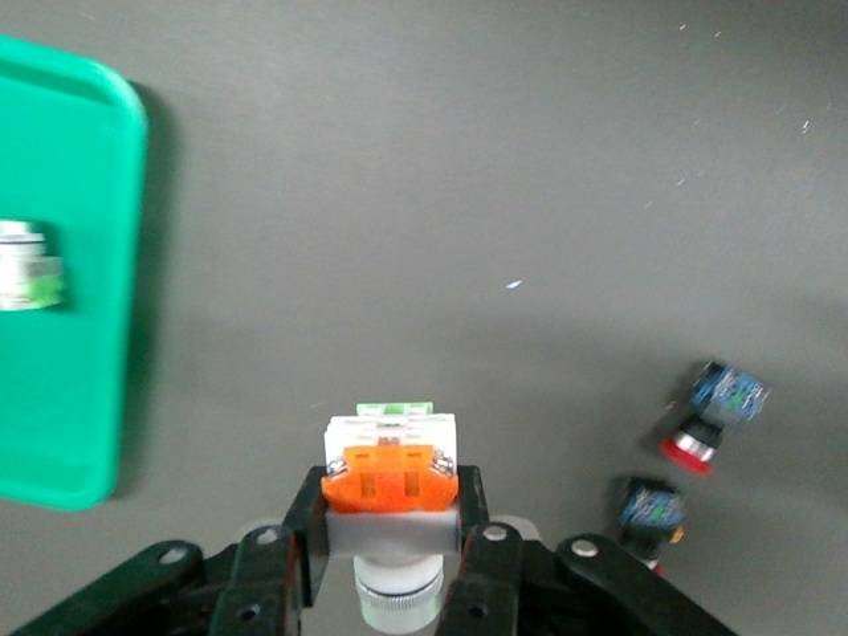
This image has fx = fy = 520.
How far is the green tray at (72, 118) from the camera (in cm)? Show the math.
Actual size ≈ 32.7 cm
Edges: (73, 56), (73, 509)
Apparent size = 509 − 56 = 453 px
Depth = focal length × actual size ÷ apparent size = 520 × 32.7 ÷ 453 = 37.5 cm
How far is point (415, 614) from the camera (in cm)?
15.1
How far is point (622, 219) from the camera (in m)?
0.355
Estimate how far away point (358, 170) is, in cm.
35.4
